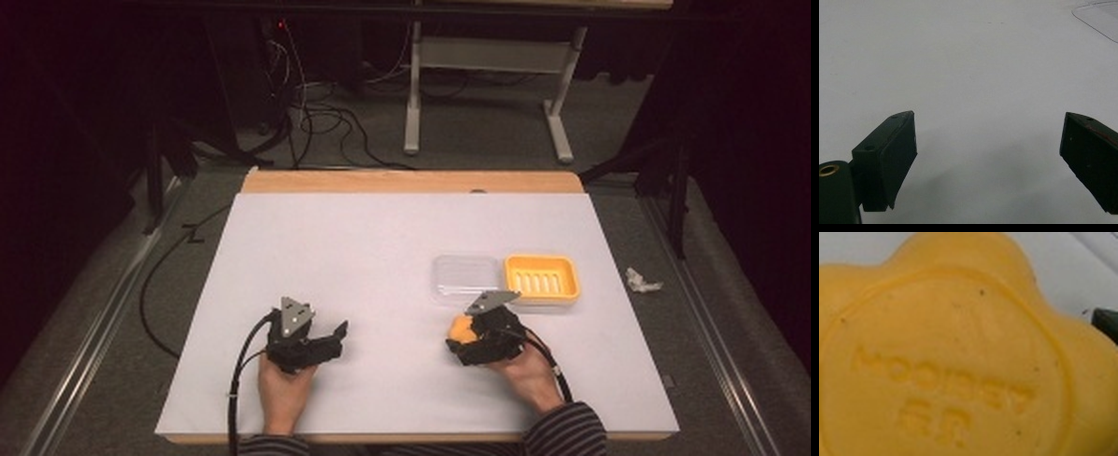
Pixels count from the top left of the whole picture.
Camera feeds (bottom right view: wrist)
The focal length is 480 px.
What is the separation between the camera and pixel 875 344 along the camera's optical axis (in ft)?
0.235

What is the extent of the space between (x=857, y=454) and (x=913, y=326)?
0.068 ft

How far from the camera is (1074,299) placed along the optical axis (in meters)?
0.120

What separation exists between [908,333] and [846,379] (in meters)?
0.012

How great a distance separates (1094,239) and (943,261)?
0.069 meters

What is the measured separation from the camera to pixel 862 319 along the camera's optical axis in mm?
73

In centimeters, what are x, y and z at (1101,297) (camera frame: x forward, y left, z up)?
(12.1, -3.1, 1.1)

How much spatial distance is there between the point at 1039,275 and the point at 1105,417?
0.196ft

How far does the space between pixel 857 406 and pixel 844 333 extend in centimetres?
1.1

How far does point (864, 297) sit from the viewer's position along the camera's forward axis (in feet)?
0.244

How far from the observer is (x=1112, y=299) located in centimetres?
12.2

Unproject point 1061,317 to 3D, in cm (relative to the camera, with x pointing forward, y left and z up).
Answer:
(7.1, -1.3, 0.4)

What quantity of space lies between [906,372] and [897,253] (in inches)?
0.73

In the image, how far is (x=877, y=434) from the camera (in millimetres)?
68

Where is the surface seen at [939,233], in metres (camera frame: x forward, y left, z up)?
(0.072, 0.004, 0.017)

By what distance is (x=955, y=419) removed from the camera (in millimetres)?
71

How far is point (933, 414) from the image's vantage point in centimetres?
7.1

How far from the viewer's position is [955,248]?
2.75 inches
